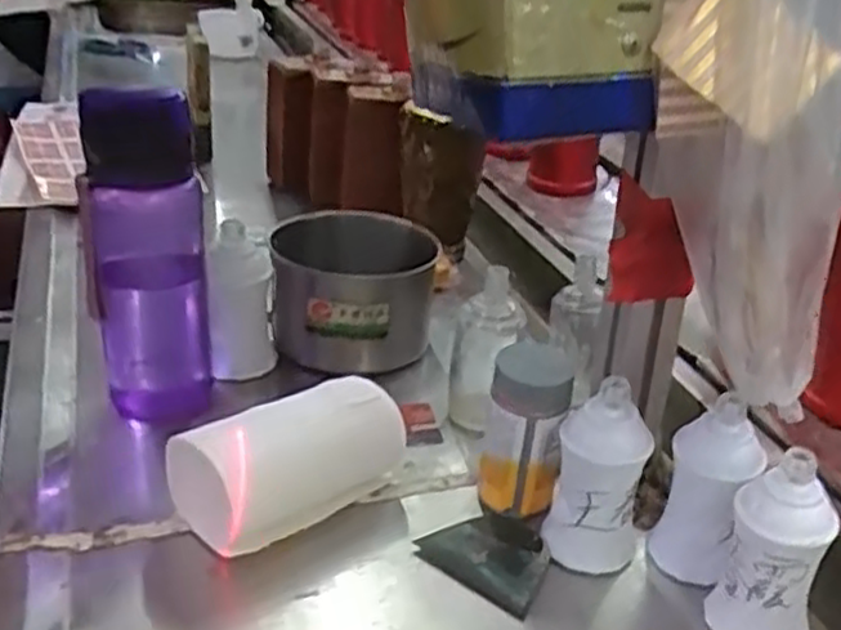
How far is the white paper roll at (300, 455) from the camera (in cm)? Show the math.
Edges: (174, 507), (405, 425)
Real size: about 15.4 cm
Apparent size = sqrt((405 - 174)^2 + (507 - 425)^2) = 245 px
Focal length: about 890 px
Distance = focal length * real size / apparent size = 890 * 15.4 / 245 = 55.9 cm
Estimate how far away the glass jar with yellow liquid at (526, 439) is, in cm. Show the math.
Edges: (540, 341), (511, 515)
Real size: about 11.5 cm
Apparent size = sqrt((540 - 511)^2 + (515 - 341)^2) = 176 px
Distance = focal length * real size / apparent size = 890 * 11.5 / 176 = 58.2 cm
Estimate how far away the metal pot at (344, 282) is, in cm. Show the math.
Edges: (268, 246), (441, 247)
Real size: about 14.6 cm
Apparent size = sqrt((441 - 268)^2 + (247 - 246)^2) = 173 px
Distance = focal length * real size / apparent size = 890 * 14.6 / 173 = 75.1 cm
